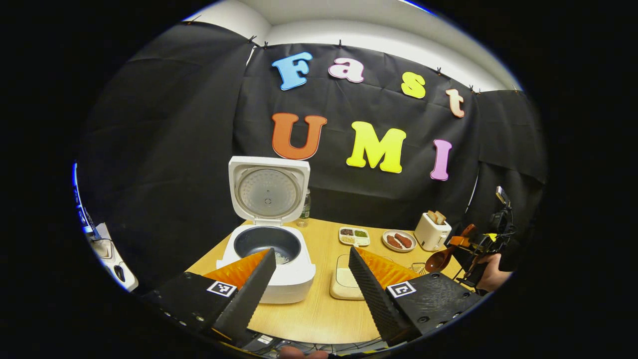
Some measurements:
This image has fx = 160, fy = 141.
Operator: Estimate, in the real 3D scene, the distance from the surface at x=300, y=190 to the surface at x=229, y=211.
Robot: 68.6 centimeters
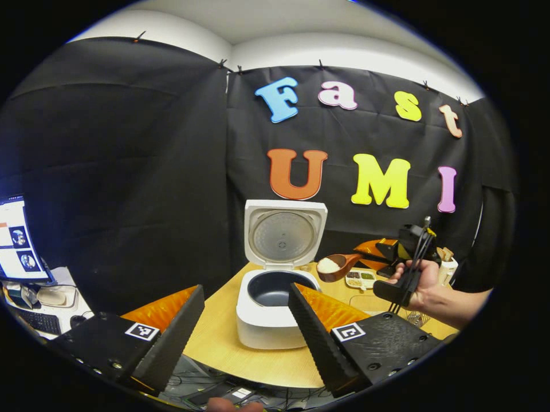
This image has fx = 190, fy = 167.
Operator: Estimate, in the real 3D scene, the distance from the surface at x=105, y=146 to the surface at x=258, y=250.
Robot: 69.6 centimeters
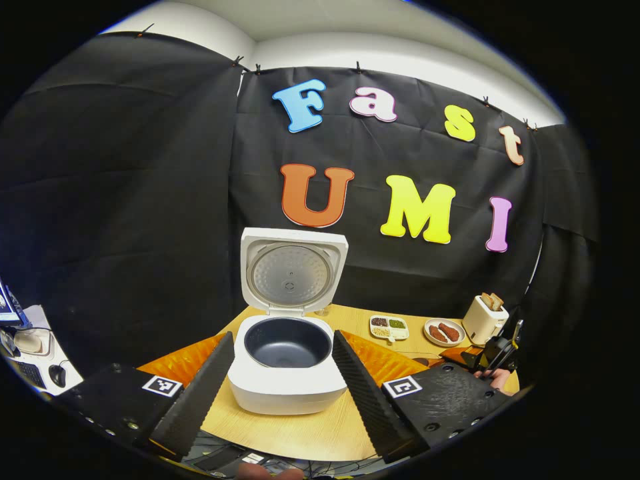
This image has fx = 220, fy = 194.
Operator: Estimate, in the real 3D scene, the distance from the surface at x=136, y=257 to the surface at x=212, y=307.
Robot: 46.6 centimeters
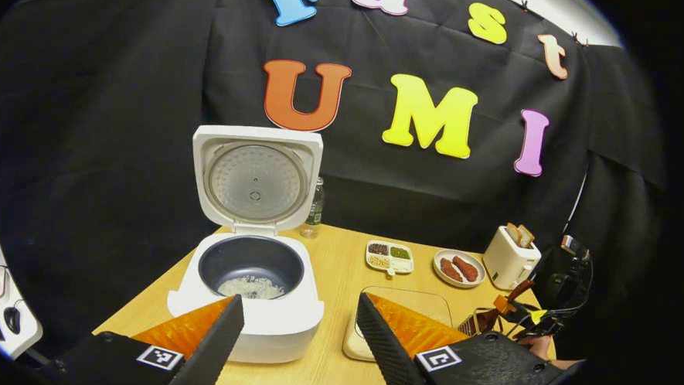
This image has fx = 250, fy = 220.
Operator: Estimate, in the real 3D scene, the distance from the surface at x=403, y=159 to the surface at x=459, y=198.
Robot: 27.1 centimeters
